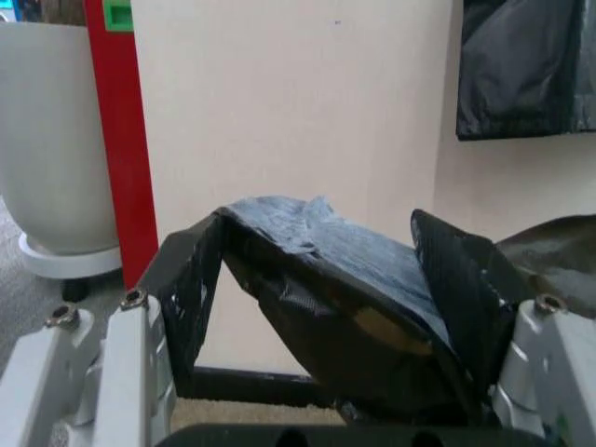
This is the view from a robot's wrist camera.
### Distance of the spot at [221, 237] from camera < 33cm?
Yes

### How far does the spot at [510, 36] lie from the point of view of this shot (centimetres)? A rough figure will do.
About 31cm

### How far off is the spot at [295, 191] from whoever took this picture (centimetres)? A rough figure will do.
About 45cm

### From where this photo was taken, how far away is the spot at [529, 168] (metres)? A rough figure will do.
About 0.41m

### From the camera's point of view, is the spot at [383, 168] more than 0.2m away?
Yes

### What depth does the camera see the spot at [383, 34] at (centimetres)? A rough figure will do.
About 38cm

